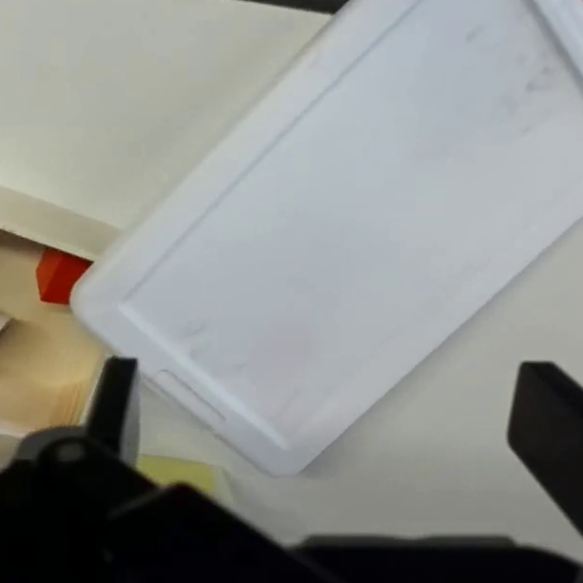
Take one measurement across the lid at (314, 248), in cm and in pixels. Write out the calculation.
Real size ≈ 32.5 cm
Opposite edges: (163, 389), (581, 1)
Size in the image = √((581 − 163)² + (389 − 1)²) = 570 px
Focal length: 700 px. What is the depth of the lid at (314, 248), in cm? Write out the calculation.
Depth = focal length × real size / size in the image = 700 × 32.5 / 570 = 39.9 cm
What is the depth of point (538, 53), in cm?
40.0
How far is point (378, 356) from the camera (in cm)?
44.8
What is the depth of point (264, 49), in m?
0.421
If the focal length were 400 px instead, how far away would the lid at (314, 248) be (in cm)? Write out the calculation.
Depth = focal length × real size / size in the image = 400 × 32.5 / 570 = 22.8 cm
